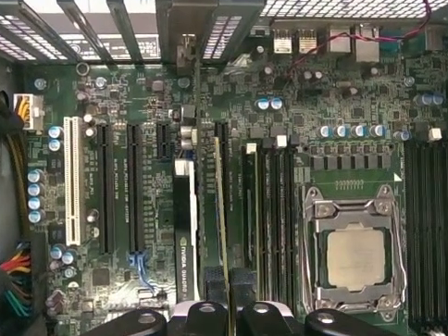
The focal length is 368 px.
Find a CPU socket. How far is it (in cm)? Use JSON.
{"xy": [355, 254], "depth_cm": 26.4}
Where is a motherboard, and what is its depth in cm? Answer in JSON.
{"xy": [140, 101], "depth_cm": 26.1}
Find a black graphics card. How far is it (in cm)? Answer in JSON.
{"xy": [183, 240], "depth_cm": 19.3}
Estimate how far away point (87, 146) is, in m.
0.256
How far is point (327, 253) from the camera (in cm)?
26.3
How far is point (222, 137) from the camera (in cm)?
25.8
